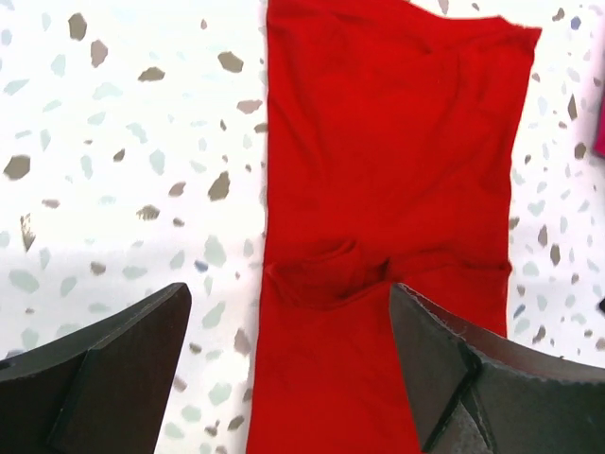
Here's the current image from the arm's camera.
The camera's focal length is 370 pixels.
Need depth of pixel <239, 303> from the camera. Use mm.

291 millimetres

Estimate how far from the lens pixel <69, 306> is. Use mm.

262 millimetres

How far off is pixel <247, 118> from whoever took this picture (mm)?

297 millimetres

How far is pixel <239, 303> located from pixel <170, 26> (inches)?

8.8 inches

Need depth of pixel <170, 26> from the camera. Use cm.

28.6 centimetres

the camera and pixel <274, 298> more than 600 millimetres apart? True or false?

False

